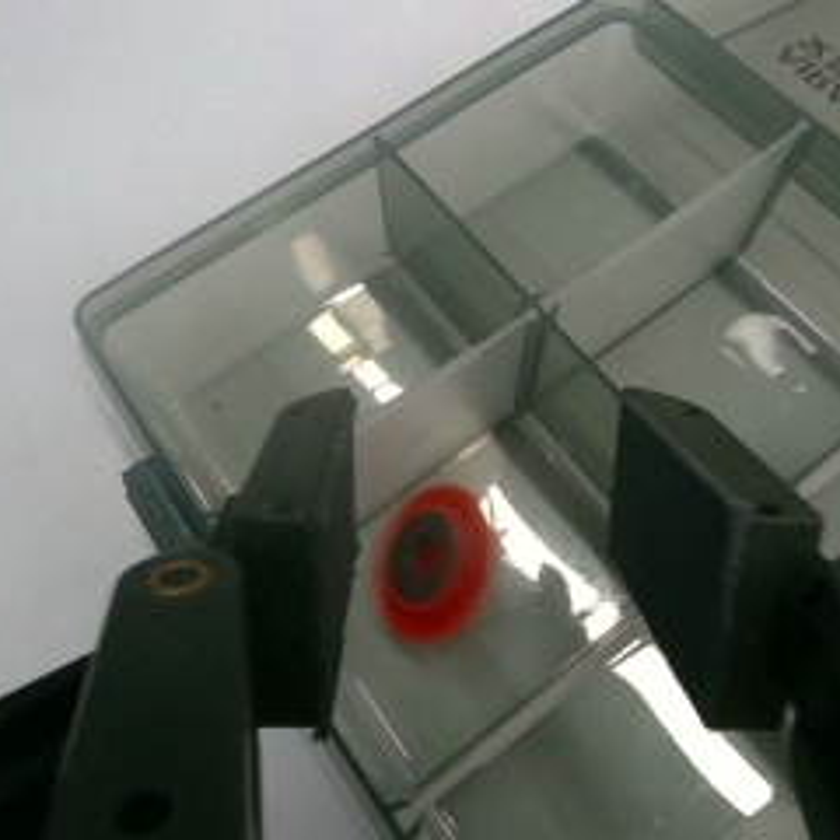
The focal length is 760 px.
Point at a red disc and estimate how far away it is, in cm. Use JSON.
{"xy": [435, 565], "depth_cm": 14.5}
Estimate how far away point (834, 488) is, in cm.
15.1
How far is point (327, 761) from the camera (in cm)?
13.8
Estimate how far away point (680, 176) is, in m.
0.185
